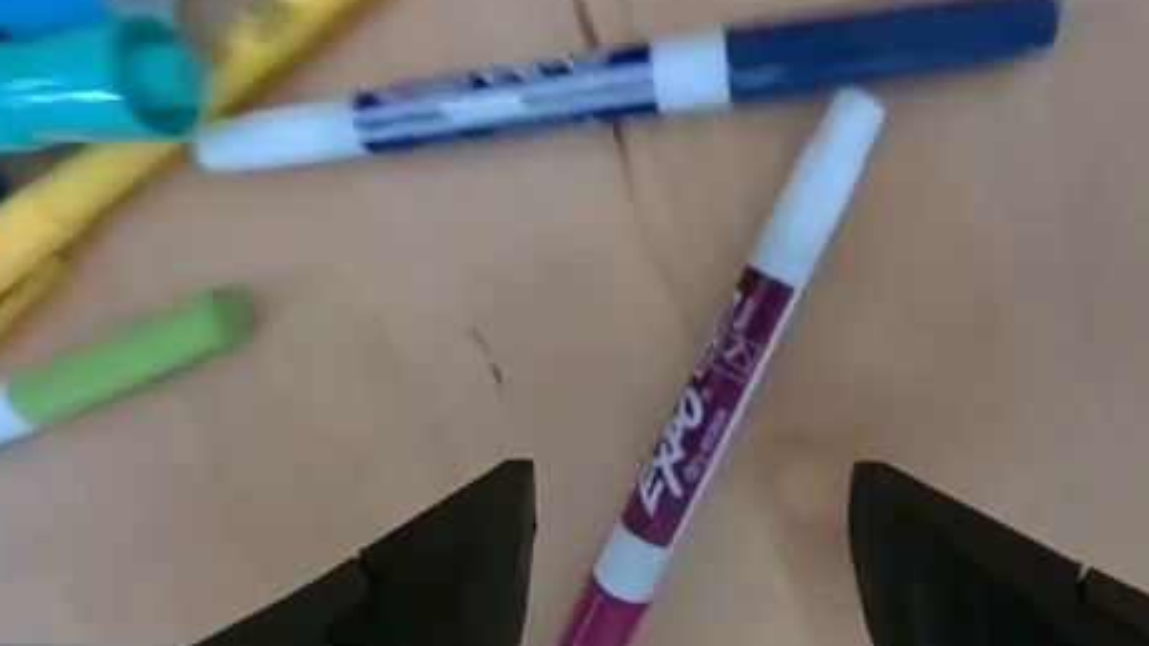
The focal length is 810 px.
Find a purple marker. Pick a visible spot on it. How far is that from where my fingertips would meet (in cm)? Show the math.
Where the fingertips would meet: at (695, 502), depth ≈ 11.0 cm
Purple marker: at (694, 446), depth ≈ 13.2 cm
Ahead = object depth - fingertip depth = 13.2 - 11.0 = 2.2 cm
Right of the fingertips ≈ 0.2 cm
Down from the fingertips ≈ -0.5 cm
Distance = √(ahead² + right² + down²) = √(2.2² + 0.2² + (-0.5)²) = 2.3 cm
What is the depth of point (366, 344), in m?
0.15
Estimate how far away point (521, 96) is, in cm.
12.8
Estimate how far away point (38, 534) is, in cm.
16.7
